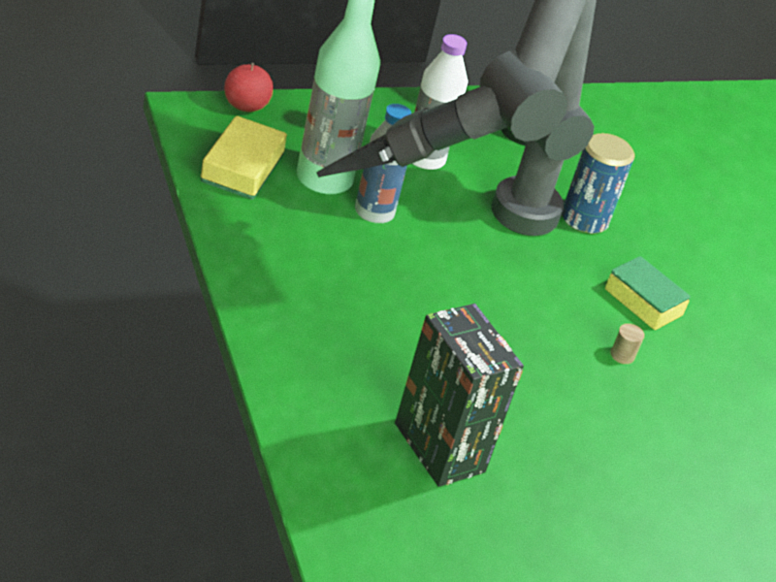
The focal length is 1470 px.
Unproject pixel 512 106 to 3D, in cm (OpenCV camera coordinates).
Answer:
(13.5, -20.0, 159.3)

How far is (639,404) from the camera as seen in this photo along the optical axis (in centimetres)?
172.6

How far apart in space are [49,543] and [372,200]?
0.956 meters

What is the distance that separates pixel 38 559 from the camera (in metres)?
2.411

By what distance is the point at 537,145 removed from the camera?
6.083 feet

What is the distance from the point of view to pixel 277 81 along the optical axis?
3.572m

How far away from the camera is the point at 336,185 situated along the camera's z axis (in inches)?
74.92

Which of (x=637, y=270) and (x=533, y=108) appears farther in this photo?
(x=637, y=270)

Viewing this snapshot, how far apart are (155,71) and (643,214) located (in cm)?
179.8

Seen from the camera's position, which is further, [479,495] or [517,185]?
[517,185]

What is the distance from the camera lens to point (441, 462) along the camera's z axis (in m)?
1.549

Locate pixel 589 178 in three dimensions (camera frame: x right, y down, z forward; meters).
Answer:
(0.260, -0.145, 1.897)

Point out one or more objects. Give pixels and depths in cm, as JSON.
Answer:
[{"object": "cylinder", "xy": [627, 343], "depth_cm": 175.3}]

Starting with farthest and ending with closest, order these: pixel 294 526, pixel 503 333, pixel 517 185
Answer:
pixel 517 185 → pixel 503 333 → pixel 294 526

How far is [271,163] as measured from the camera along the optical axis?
189.5 cm

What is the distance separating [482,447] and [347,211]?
452mm

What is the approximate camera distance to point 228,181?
6.106 ft

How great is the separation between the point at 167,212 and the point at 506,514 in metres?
1.725
